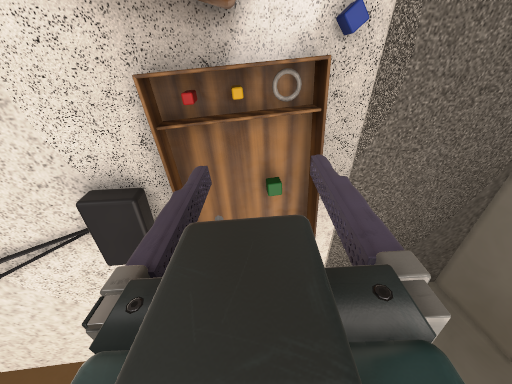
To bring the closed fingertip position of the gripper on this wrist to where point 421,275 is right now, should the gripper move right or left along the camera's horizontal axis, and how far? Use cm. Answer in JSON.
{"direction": "right", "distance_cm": 5.0}

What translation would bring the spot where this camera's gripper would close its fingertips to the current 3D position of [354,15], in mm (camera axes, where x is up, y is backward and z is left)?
(219, -110, -129)

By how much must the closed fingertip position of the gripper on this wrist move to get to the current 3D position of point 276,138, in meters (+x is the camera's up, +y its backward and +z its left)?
(0.079, -0.207, -0.034)

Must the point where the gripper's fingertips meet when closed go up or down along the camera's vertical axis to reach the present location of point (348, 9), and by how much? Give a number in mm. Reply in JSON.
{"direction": "up", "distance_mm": 225}

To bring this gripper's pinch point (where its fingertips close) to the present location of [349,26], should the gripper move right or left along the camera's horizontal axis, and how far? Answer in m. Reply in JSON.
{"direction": "right", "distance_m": 0.126}

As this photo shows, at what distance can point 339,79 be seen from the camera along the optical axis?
34.2 centimetres

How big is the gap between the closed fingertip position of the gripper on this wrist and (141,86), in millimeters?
223

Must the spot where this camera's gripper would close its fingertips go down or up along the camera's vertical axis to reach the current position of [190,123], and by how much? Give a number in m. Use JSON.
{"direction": "up", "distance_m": 0.083}

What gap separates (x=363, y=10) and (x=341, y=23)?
28 millimetres

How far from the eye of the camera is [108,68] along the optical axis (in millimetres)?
298

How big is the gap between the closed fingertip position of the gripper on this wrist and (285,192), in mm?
276

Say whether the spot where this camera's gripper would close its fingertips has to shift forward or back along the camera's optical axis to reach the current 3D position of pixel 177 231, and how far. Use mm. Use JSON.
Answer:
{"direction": "back", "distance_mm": 64}

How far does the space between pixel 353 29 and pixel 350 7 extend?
0.082ft

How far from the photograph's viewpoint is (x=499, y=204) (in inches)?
67.14

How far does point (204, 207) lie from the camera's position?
43.2 cm

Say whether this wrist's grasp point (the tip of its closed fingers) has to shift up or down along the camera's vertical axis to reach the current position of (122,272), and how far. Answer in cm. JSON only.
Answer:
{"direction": "down", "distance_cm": 4.8}

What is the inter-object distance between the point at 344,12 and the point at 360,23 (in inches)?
1.04

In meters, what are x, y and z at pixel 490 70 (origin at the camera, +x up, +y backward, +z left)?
(0.703, -1.201, -1.357)

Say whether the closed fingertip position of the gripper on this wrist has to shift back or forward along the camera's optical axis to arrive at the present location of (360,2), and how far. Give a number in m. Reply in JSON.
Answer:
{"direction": "forward", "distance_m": 0.104}

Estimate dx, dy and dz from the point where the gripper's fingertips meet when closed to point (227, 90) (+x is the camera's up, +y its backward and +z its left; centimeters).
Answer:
(14.1, -15.8, 4.7)
